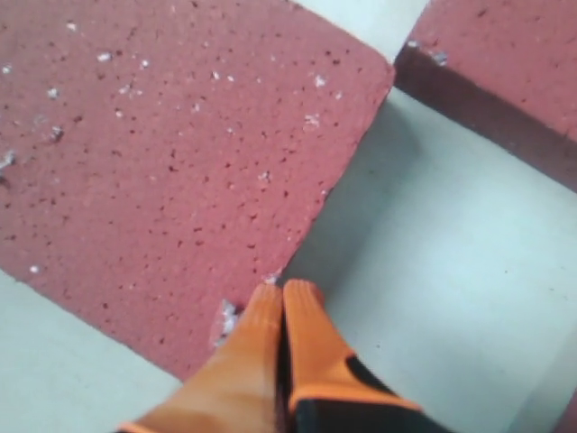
What about the loose brick located at (163, 162), within 3 in of the jaw tips? Return JSON.
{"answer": true}
